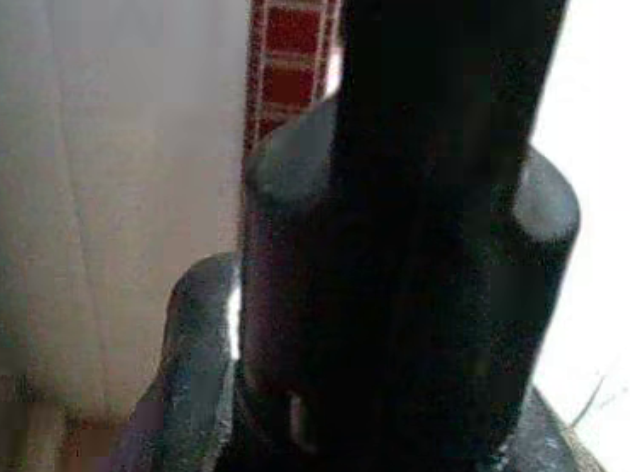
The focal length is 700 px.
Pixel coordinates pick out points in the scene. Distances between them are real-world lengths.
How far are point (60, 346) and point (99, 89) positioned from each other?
364 mm

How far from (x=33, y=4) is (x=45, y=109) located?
9.5 cm

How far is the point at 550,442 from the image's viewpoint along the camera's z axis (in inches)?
2.55

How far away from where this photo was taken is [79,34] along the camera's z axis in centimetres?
57.6

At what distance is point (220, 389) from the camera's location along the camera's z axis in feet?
0.217

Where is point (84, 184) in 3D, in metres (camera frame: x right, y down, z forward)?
(-0.225, -0.049, 0.671)

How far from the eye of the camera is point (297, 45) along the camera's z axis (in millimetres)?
566

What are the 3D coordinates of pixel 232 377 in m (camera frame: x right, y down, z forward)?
(-0.008, 0.014, 0.068)

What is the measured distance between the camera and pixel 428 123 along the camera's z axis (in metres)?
0.057

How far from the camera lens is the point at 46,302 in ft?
2.562

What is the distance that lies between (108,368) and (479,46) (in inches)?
33.76

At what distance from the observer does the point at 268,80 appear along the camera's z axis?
1.926 ft

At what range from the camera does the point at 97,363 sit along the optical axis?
84.4cm

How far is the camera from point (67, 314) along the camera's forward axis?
2.599 feet

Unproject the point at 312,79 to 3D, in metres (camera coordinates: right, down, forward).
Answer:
(-0.003, -0.127, 0.581)
